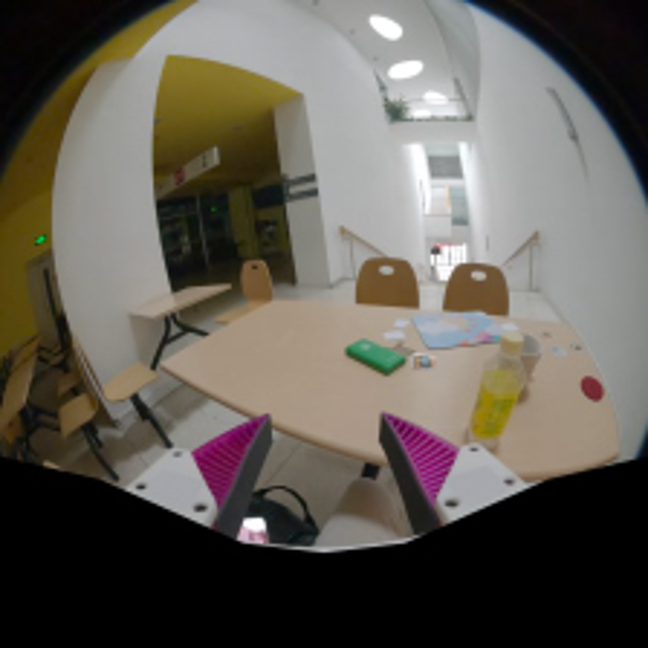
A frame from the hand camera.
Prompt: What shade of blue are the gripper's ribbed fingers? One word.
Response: Magenta

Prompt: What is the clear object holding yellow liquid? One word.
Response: Bottle

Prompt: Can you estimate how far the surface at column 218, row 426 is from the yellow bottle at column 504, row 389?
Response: ~5.3 feet

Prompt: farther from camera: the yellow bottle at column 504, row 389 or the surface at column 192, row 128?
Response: The surface at column 192, row 128 sits farther back.

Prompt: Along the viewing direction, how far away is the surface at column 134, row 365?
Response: It's roughly 4.4 feet from the lens.

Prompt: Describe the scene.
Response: A gripper with two magenta, ribbed fingers faces a light wooden table in a bright indoor space with white walls. On the table are several small items, with wooden chairs behind it. To the left, more chairs and a smaller table stand near a dark opening under a yellow ceiling.

